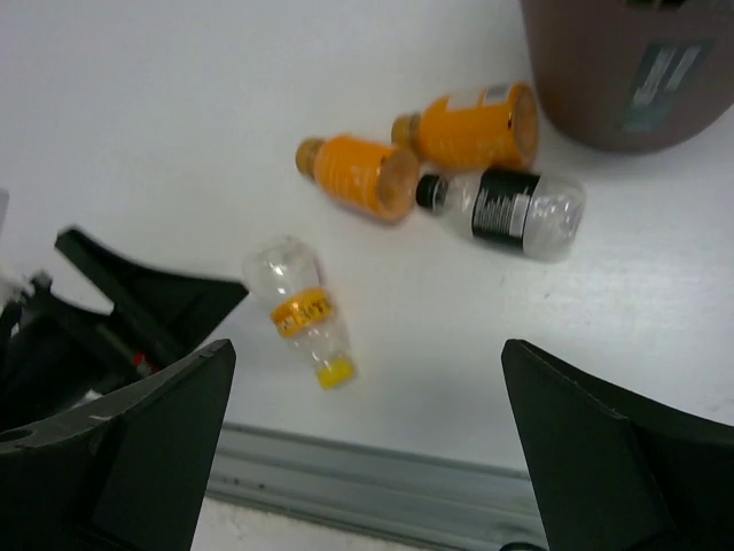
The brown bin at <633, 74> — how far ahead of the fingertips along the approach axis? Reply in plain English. About 16.0cm, forward only.
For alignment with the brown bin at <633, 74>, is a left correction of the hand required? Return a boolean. False
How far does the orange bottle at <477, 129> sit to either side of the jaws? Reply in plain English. Estimate: 8.6cm to the right.
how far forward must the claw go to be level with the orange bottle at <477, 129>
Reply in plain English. 23.8cm.
